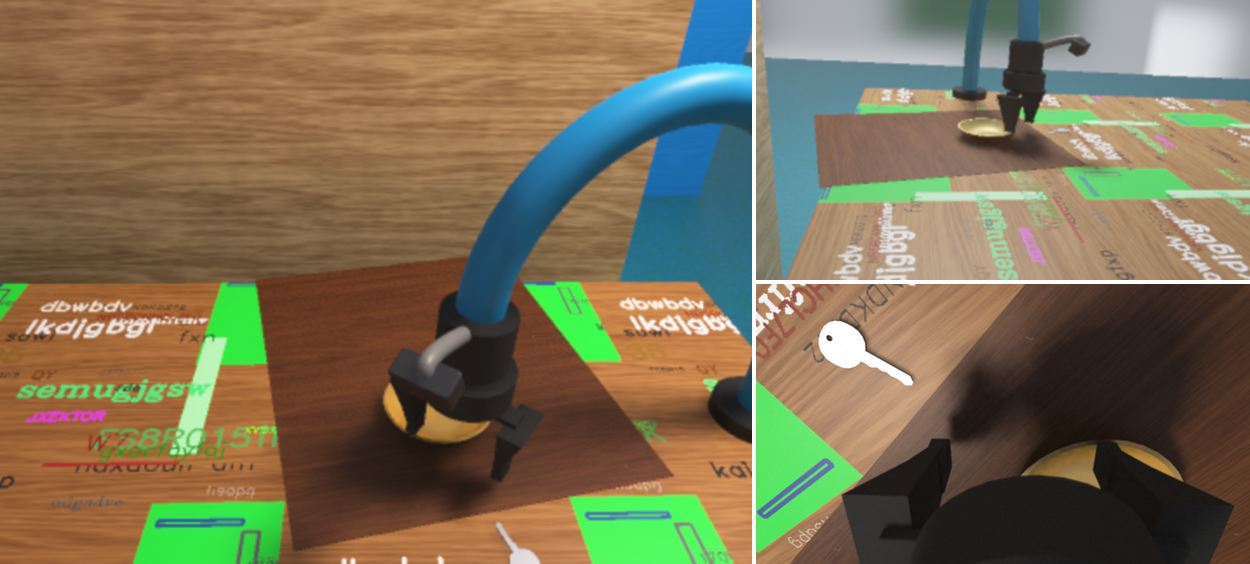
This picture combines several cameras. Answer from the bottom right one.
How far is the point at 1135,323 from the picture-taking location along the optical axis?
17.0cm

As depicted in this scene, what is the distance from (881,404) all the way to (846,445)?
40 millimetres

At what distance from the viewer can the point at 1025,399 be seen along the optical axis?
0.613ft

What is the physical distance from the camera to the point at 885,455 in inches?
7.93

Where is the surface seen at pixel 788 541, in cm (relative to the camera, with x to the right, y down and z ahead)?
(-16.5, 9.0, 23.3)

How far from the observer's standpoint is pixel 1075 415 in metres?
0.192

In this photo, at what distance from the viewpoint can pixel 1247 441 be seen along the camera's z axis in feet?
0.661

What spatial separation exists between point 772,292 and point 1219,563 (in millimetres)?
353

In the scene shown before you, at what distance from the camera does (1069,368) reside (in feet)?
0.588

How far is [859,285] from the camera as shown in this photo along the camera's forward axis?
15.9cm

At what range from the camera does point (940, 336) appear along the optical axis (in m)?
0.171

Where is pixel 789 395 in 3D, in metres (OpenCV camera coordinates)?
(-0.130, -0.017, 0.184)

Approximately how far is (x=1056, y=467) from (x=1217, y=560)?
161mm

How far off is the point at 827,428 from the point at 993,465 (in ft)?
0.357

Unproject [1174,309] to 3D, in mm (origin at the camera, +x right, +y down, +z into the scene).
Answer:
(91, -61, 167)

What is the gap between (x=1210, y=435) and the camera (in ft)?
0.654

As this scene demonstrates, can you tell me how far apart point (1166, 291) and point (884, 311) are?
0.149 m
